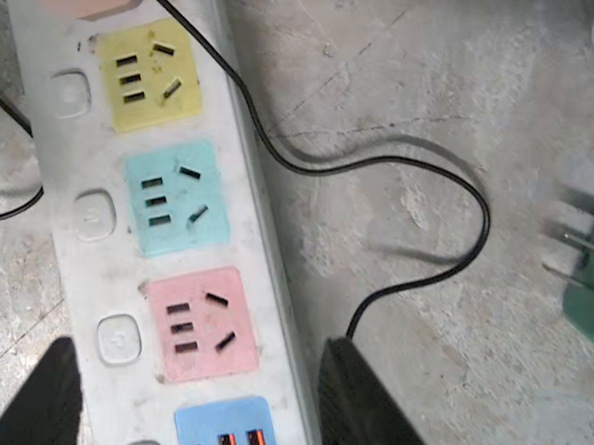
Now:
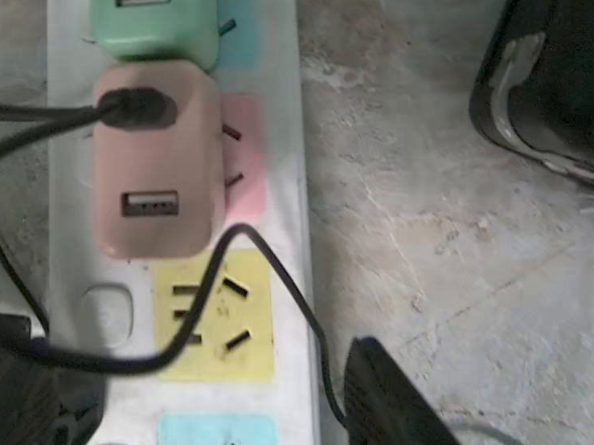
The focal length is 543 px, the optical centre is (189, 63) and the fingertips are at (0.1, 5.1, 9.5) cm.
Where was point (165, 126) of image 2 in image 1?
out of view
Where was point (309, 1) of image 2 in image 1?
out of view
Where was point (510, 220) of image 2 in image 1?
out of view
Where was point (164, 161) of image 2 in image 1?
out of view
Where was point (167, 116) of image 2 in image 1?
out of view
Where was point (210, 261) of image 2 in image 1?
[143, 36]
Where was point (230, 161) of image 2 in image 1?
out of view
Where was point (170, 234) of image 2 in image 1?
out of view
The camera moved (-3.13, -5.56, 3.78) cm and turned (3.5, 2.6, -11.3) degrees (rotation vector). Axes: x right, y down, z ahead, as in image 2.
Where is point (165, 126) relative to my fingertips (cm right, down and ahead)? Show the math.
In image 1: out of view, so can't triangulate
Estimated depth: about 11.6 cm
Right of the camera = (x - centre x) * depth / focal length = (165 - 189) * 11.6 / 543 = -0.5 cm
Down from the camera = (y - centre y) * depth / focal length = (126 - 63) * 11.6 / 543 = 1.3 cm
Offset = (right, down, depth) - fingertips = (-0.5, 1.3, 11.6) - (0.1, 5.1, 9.5) = (-0.6, -3.8, 2.1) cm
Between the fingers? no
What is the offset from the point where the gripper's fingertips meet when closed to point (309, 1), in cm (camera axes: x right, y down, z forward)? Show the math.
In image 1: out of view, so can't triangulate
Estimated depth: about 19.2 cm
Right of the camera = (x - centre x) * depth / focal length = (309 - 189) * 19.2 / 543 = 4.2 cm
Down from the camera = (y - centre y) * depth / focal length = (1 - 63) * 19.2 / 543 = -2.2 cm
Offset = (right, down, depth) - fingertips = (4.2, -2.2, 19.2) - (0.1, 5.1, 9.5) = (4.1, -7.3, 9.7) cm
Between the fingers? no
